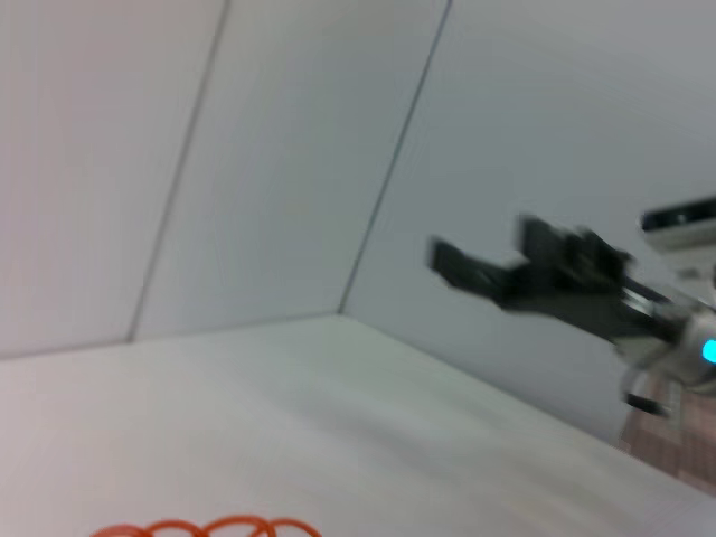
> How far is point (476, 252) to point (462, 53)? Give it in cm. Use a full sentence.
The 3D distance between point (476, 252) and point (462, 53) comes to 24.5 cm.
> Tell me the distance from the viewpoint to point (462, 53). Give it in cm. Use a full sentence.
The camera sees point (462, 53) at a depth of 84.0 cm.
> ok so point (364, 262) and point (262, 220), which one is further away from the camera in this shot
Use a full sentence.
Between point (364, 262) and point (262, 220), the greater distance from the camera belongs to point (364, 262).
